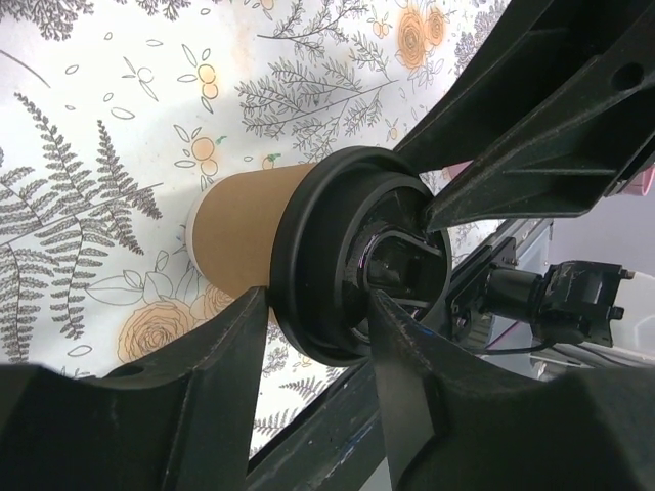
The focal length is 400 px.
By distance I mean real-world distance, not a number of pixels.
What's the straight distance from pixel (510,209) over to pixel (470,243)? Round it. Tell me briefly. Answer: The Euclidean distance from pixel (510,209) to pixel (470,243) measures 31 centimetres.
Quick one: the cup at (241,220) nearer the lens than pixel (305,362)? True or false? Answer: true
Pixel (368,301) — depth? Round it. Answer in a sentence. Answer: From the viewpoint of this photo, pixel (368,301) is 14 centimetres away.
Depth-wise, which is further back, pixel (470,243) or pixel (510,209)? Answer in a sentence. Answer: Comparing how far pixel (470,243) and pixel (510,209) are from the camera, the farther is pixel (470,243).
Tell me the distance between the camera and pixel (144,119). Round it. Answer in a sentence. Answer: The estimated depth of pixel (144,119) from the camera is 18 centimetres.
